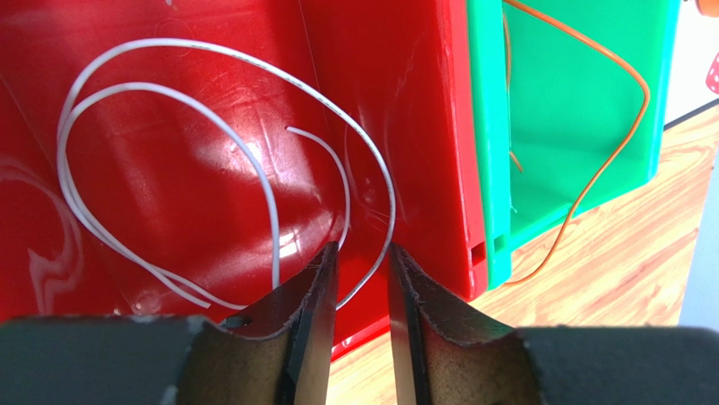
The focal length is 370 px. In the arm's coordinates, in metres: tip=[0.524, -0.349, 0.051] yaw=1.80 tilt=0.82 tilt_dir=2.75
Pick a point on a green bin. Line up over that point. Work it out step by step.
Green bin: at (582, 110)
Where the gripper would land: (328, 230)
Error right in the image ≈ 0.124 m
Error up in the image ≈ 0.058 m
Image right, in the arm's axes = (cos(yaw), sin(yaw)) = (cos(1.80), sin(1.80)) = (-0.227, 0.974)
Image up, in the arm's axes = (-sin(yaw), cos(yaw)) = (-0.974, -0.227)
Move = error right × image right + error up × image up = 0.124 × (-0.227, 0.974) + 0.058 × (-0.974, -0.227) = (-0.085, 0.108) m
Goal = tip + move = (0.524, -0.349) + (-0.085, 0.108) = (0.439, -0.241) m
Length of the move = √((-0.085)² + 0.108²) = 0.137 m
Already lined up (within 0.02 m)? 0.137 ≥ 0.02, so no
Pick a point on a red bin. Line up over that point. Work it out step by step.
Red bin: at (405, 126)
Where the gripper would land: (328, 230)
Error right in the image ≈ 0.000 m
Error up in the image ≈ 0.050 m
Image right, in the arm's axes = (cos(yaw), sin(yaw)) = (cos(1.80), sin(1.80)) = (-0.227, 0.974)
Image up, in the arm's axes = (-sin(yaw), cos(yaw)) = (-0.974, -0.227)
Move = error right × image right + error up × image up = 0.000 × (-0.227, 0.974) + 0.050 × (-0.974, -0.227) = (-0.049, -0.011) m
Goal = tip + move = (0.524, -0.349) + (-0.049, -0.011) = (0.475, -0.360) m
Length of the move = √((-0.049)² + (-0.011)²) = 0.050 m
Already lined up (within 0.02 m)? 0.050 ≥ 0.02, so no
